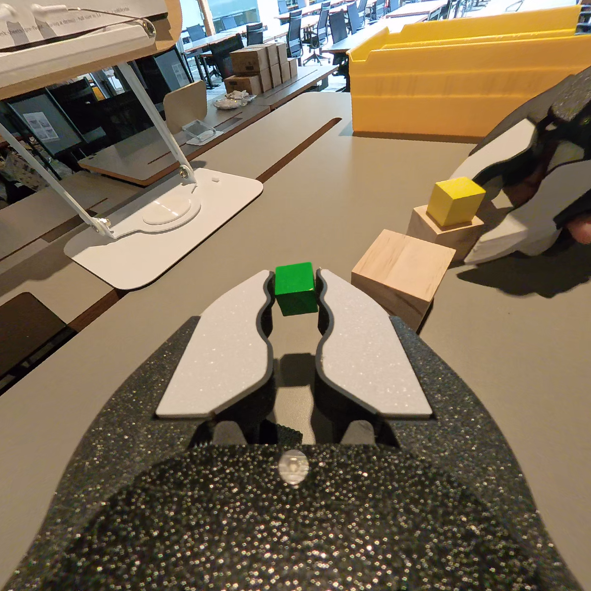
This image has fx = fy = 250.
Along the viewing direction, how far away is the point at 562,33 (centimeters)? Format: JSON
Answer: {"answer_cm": 38.0}
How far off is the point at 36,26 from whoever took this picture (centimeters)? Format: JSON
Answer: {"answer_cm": 21.9}
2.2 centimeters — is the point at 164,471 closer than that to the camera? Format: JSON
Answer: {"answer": false}
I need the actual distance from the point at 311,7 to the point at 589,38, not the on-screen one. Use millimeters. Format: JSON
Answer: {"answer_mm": 7126}
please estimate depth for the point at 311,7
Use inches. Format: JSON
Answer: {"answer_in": 194.8}
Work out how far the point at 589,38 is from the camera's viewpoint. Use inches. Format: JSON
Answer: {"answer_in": 10.3}
